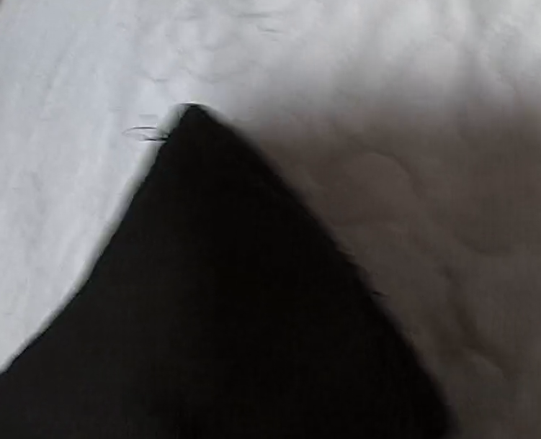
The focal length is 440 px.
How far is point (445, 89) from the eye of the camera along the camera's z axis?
0.310ft

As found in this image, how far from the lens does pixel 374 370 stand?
97mm

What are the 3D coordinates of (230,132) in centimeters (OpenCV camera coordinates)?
(-1.1, -2.7, 13.2)

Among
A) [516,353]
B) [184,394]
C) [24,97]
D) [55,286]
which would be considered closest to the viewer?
[516,353]

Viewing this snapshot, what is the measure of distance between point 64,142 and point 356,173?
0.155 m

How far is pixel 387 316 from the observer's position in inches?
3.93

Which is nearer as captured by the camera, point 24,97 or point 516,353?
point 516,353

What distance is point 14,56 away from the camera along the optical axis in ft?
0.885

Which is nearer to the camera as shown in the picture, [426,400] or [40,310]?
[426,400]

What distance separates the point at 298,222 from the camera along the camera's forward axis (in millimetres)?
114

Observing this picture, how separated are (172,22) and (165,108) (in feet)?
0.119

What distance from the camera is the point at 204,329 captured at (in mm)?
124

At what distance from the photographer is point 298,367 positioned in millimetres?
107

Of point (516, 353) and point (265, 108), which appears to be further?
point (265, 108)

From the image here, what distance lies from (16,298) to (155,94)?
0.512 feet

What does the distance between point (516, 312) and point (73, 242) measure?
6.92 inches

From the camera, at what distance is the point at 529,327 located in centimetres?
7.9

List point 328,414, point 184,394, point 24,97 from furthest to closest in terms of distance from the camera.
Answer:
point 24,97 > point 184,394 > point 328,414

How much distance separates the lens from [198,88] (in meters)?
0.143

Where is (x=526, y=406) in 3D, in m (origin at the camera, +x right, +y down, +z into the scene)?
(0.056, 0.035, 0.077)

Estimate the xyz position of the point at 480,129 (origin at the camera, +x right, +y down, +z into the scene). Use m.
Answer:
(0.046, -0.022, 0.089)

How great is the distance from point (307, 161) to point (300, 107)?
16mm

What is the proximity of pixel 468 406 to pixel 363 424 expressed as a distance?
0.086 ft
